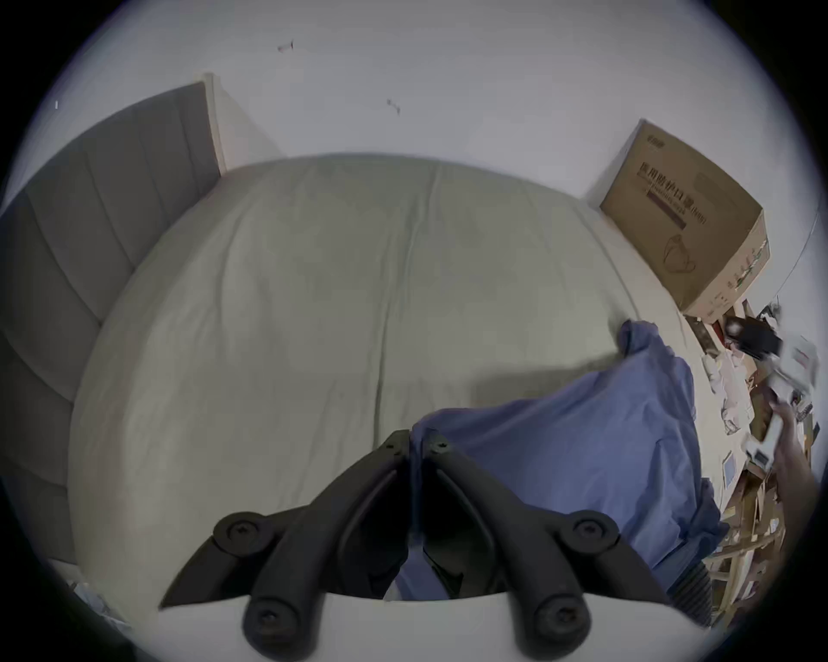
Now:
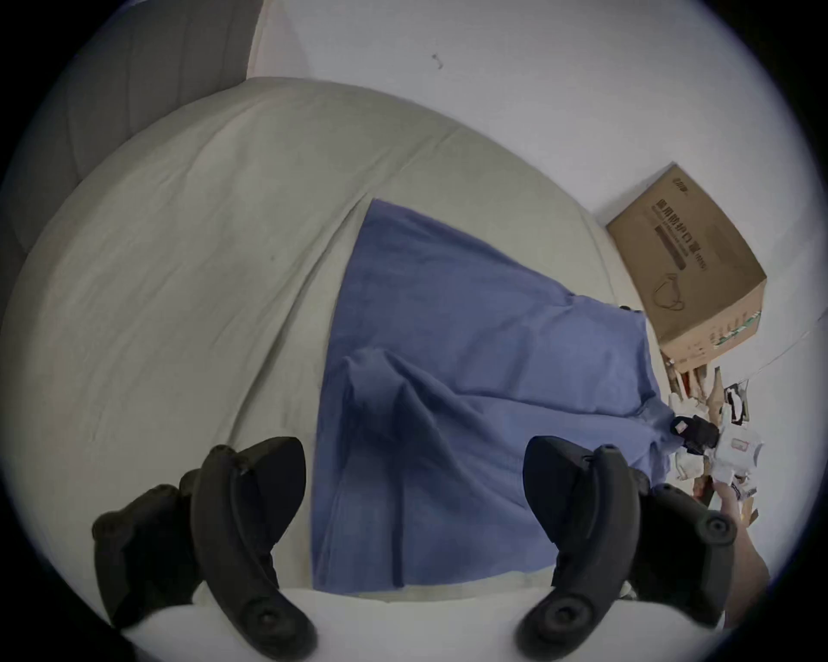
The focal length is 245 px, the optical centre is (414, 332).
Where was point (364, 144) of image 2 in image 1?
[367, 231]
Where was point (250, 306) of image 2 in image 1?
[343, 437]
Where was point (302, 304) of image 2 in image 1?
[383, 424]
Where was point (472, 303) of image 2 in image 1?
[509, 371]
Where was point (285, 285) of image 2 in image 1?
[363, 411]
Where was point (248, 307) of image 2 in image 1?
[342, 438]
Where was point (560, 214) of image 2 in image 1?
[558, 224]
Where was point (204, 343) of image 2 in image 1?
[318, 475]
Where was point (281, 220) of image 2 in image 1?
[333, 349]
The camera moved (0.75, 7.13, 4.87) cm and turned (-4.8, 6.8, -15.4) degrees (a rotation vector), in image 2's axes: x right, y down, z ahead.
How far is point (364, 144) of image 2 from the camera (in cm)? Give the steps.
In image 1: (367, 231)
Lens distortion: too large to triangulate
Depth ~ 29.1 cm
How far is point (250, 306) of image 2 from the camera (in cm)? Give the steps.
In image 1: (343, 437)
Lens distortion: too large to triangulate
Depth ~ 14.5 cm
